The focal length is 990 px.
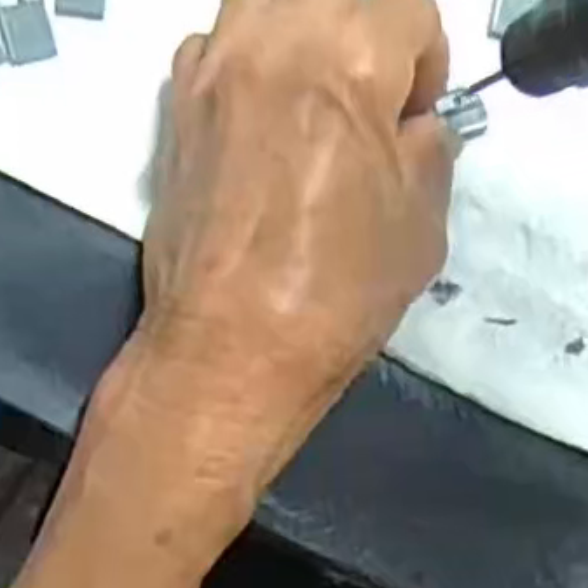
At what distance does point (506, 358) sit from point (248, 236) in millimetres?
98

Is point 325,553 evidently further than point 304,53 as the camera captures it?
Yes

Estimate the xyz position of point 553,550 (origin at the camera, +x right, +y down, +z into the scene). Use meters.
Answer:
(0.067, 0.066, 0.257)

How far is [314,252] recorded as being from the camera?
20.7 centimetres

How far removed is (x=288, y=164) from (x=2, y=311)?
0.081 meters

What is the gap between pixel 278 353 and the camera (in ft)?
0.673

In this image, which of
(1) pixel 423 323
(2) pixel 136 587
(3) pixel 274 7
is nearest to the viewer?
(2) pixel 136 587

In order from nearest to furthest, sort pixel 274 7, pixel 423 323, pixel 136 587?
pixel 136 587 → pixel 274 7 → pixel 423 323

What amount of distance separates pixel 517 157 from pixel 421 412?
3.20 inches

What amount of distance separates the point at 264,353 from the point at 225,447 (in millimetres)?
21

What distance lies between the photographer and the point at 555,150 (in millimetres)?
294

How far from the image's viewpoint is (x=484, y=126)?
28.9 cm

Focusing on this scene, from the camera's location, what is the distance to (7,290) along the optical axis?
9.34 inches

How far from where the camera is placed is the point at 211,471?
0.202 m

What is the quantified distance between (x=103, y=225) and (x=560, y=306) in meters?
0.127

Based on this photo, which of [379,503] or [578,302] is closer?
[379,503]

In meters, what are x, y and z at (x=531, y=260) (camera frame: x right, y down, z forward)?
(0.065, -0.008, 0.286)

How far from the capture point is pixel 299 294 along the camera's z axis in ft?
0.676

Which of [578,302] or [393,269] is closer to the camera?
[393,269]

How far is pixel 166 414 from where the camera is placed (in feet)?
0.671

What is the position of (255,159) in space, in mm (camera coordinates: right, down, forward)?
(-8, -27, 209)

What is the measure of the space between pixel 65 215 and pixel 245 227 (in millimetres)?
61

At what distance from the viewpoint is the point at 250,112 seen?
0.211m
